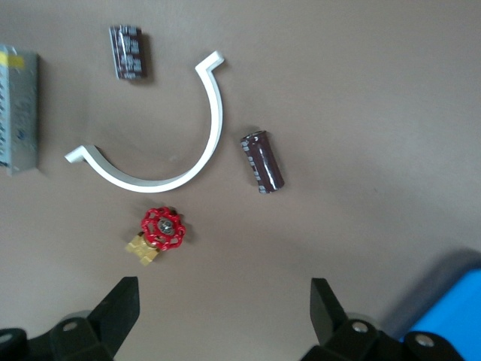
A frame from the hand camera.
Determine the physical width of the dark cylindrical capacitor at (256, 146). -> ~0.025 m
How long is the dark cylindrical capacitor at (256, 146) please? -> ~0.064 m
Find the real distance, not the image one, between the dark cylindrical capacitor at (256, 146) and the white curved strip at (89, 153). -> ~0.180 m
